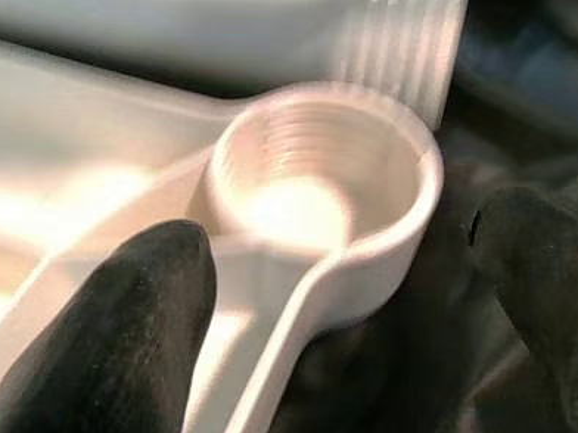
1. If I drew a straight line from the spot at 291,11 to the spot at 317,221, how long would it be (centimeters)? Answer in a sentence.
The segment joining the spot at 291,11 and the spot at 317,221 has a length of 6.4 cm.
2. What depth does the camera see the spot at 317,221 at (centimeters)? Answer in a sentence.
The estimated depth of the spot at 317,221 from the camera is 16.2 cm.
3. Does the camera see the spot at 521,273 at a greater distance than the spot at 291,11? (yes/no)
No
